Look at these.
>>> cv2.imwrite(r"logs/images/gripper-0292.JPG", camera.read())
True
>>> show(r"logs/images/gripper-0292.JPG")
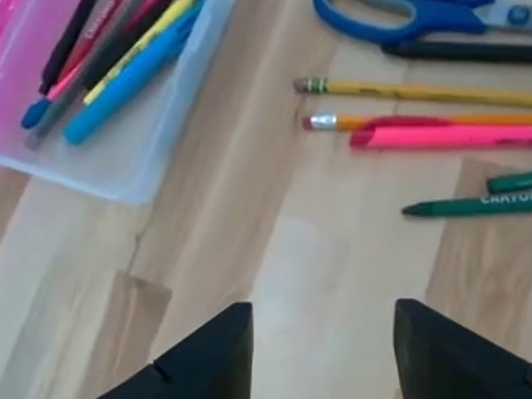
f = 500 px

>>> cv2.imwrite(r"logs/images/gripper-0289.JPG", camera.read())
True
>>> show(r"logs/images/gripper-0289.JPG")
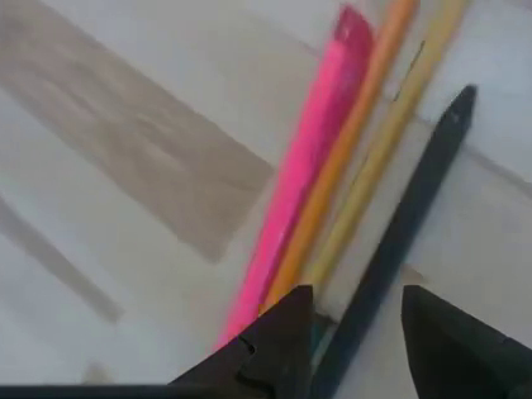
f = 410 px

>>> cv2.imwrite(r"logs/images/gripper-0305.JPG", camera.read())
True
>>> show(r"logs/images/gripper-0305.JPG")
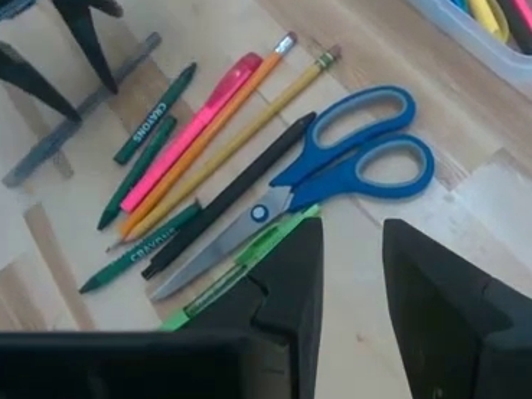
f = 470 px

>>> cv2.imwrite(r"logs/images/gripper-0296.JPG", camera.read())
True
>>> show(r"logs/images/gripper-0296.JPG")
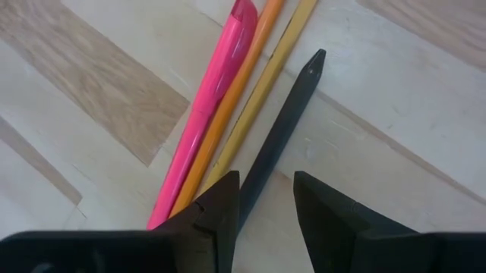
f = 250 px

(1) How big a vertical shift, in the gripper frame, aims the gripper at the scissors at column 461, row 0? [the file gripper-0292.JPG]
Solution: Offset is 85 mm up.
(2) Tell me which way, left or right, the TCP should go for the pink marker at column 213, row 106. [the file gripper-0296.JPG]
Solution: It's left for the pink marker at column 213, row 106.
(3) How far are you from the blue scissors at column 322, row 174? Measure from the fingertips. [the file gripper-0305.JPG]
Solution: approx 173 mm
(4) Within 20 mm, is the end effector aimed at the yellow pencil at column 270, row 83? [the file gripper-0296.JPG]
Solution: no
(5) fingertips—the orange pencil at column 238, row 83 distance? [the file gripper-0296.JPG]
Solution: The fingertips are 52 mm from the orange pencil at column 238, row 83.
